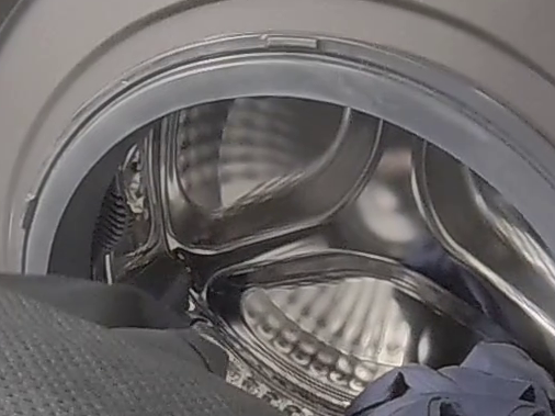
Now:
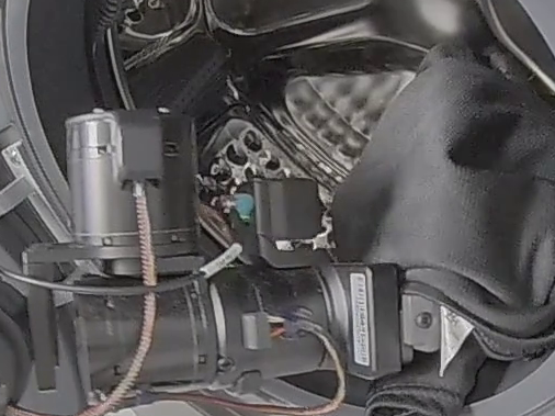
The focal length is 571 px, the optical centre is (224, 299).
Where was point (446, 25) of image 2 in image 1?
[396, 235]
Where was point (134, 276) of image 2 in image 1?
moved
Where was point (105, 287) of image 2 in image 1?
moved
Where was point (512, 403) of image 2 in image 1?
out of view
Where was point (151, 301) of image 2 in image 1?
moved
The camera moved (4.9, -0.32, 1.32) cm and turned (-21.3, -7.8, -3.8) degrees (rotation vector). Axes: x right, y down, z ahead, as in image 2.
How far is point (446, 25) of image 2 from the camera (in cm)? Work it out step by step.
In image 1: (396, 235)
Lens distortion: too large to triangulate
Estimated depth ~ 39.9 cm
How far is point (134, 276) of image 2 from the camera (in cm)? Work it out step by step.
In image 1: it moved, so can't triangulate
Estimated depth ~ 21.7 cm
